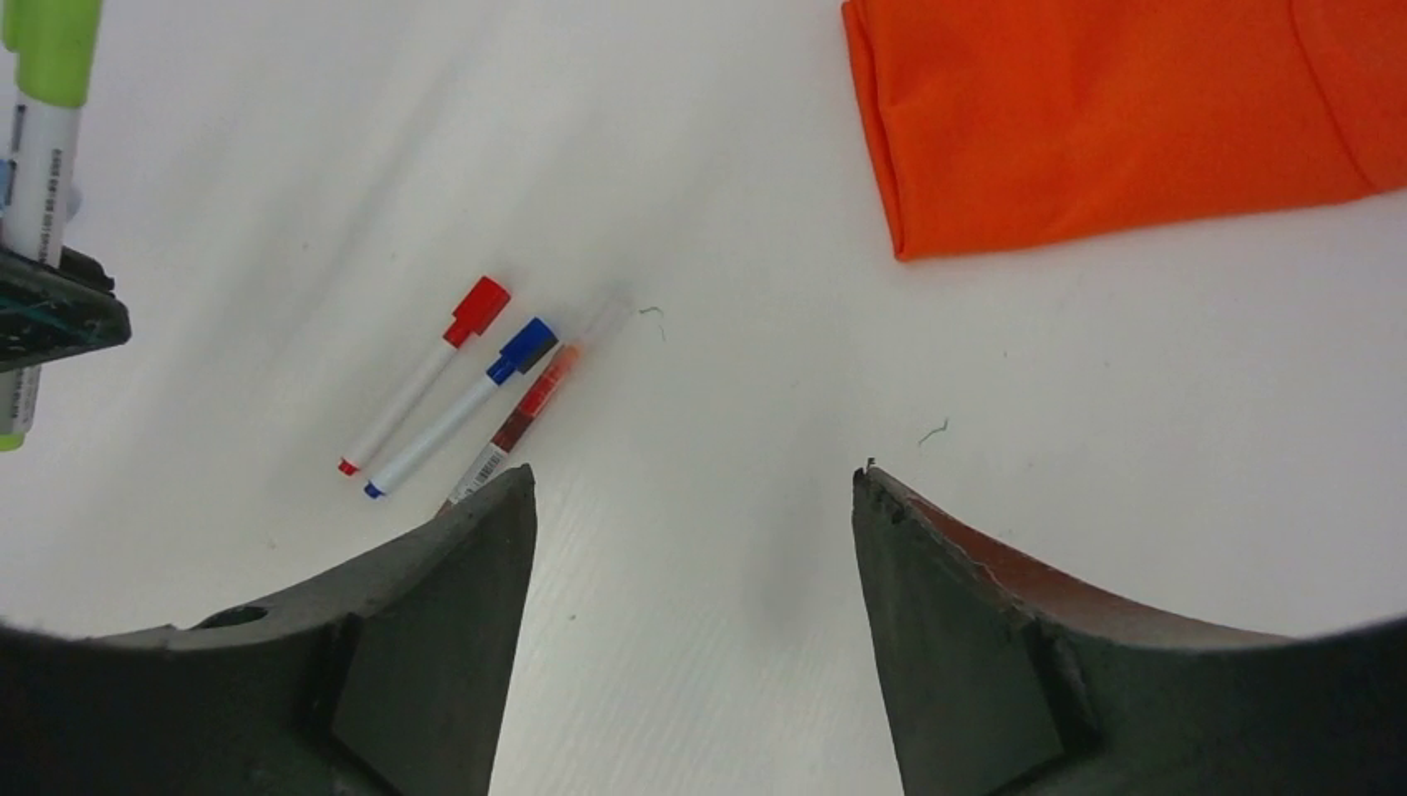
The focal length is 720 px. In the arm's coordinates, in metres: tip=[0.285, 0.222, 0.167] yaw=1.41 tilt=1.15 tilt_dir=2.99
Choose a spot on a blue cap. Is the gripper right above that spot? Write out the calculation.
Blue cap: pixel (535, 339)
Spot straight below the gripper: (707, 537)
Offset right in the image: about -0.074 m
Offset up in the image: about 0.084 m
Image right, in the arm's axes = (cos(yaw), sin(yaw)) = (cos(1.41), sin(1.41)) = (0.160, 0.987)
Image up, in the arm's axes = (-sin(yaw), cos(yaw)) = (-0.987, 0.160)
Move = offset right * image right + offset up * image up = -0.074 * (0.160, 0.987) + 0.084 * (-0.987, 0.160) = (-0.095, -0.060) m
Goal = tip + move = (0.285, 0.222) + (-0.095, -0.060) = (0.190, 0.162) m
Length of the move = sqrt((-0.095)^2 + (-0.060)^2) = 0.112 m
Lined up (within 0.02 m)? 0.112 >= 0.02, so no
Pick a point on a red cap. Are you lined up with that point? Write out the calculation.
Red cap: pixel (485, 299)
Spot straight below the gripper: (707, 537)
Offset right in the image: about -0.098 m
Offset up in the image: about 0.104 m
Image right, in the arm's axes = (cos(yaw), sin(yaw)) = (cos(1.41), sin(1.41)) = (0.160, 0.987)
Image up, in the arm's axes = (-sin(yaw), cos(yaw)) = (-0.987, 0.160)
Move = offset right * image right + offset up * image up = -0.098 * (0.160, 0.987) + 0.104 * (-0.987, 0.160) = (-0.118, -0.080) m
Goal = tip + move = (0.285, 0.222) + (-0.118, -0.080) = (0.167, 0.142) m
Length of the move = sqrt((-0.118)^2 + (-0.080)^2) = 0.143 m
Lined up (within 0.02 m)? 0.143 >= 0.02, so no
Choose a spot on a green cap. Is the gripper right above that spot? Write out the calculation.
Green cap: pixel (55, 42)
Spot straight below the gripper: (707, 537)
Offset right in the image: about -0.124 m
Offset up in the image: about 0.082 m
Image right, in the arm's axes = (cos(yaw), sin(yaw)) = (cos(1.41), sin(1.41)) = (0.160, 0.987)
Image up, in the arm's axes = (-sin(yaw), cos(yaw)) = (-0.987, 0.160)
Move = offset right * image right + offset up * image up = -0.124 * (0.160, 0.987) + 0.082 * (-0.987, 0.160) = (-0.101, -0.109) m
Goal = tip + move = (0.285, 0.222) + (-0.101, -0.109) = (0.184, 0.113) m
Length of the move = sqrt((-0.101)^2 + (-0.109)^2) = 0.149 m
Lined up (within 0.02 m)? 0.149 >= 0.02, so no
